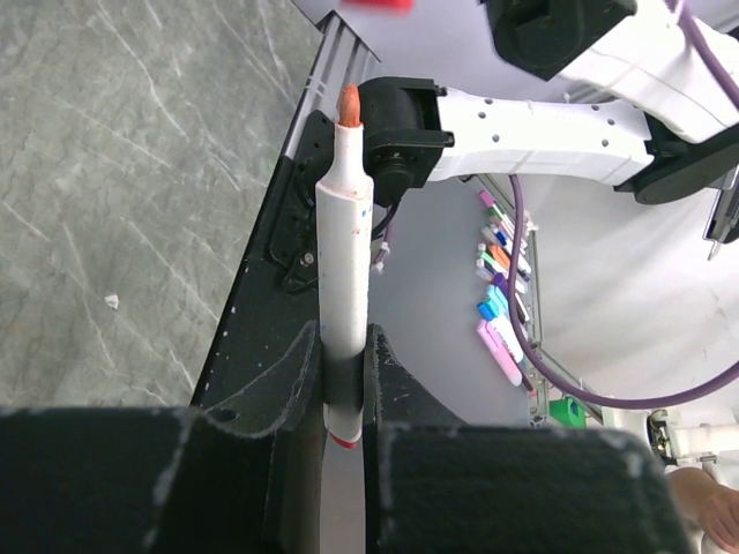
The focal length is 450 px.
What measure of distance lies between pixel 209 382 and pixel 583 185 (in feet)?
2.712

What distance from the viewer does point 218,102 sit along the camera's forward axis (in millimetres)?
401

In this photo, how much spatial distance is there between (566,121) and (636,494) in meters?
0.389

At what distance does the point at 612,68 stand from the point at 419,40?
0.390m

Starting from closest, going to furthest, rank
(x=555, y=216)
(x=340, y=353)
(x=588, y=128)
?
(x=340, y=353)
(x=588, y=128)
(x=555, y=216)

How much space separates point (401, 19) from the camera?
589 mm

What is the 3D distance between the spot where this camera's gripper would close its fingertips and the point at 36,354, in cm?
20.6

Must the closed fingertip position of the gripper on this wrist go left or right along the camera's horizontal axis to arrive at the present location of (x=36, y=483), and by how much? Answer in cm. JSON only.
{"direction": "left", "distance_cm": 1.8}

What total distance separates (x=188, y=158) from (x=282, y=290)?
5.13 inches

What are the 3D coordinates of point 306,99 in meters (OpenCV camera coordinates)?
(-0.067, -0.197, 0.493)

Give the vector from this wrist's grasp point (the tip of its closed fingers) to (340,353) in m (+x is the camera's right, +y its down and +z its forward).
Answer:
(-0.002, 0.002, -0.027)

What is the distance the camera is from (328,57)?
55.1 centimetres

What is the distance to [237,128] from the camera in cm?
40.8

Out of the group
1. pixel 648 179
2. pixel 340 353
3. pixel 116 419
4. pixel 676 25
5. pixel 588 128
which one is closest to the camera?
pixel 116 419

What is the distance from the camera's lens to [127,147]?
324 millimetres

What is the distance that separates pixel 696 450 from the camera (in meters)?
0.831

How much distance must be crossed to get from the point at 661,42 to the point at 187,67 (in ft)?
1.164

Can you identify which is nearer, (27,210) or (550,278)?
(27,210)

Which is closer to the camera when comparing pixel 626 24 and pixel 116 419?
pixel 116 419

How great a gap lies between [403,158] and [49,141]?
9.43 inches

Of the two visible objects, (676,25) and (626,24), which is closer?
(626,24)

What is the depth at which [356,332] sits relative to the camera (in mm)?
119

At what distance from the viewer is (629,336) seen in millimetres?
1314

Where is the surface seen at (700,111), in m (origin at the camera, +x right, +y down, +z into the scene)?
(0.241, -0.122, 0.324)

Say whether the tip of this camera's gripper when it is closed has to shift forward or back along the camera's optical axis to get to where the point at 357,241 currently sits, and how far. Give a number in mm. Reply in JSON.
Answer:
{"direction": "back", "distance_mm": 47}

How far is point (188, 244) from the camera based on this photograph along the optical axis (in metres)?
0.338

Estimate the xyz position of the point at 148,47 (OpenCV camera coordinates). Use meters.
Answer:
(-0.178, -0.188, 0.361)
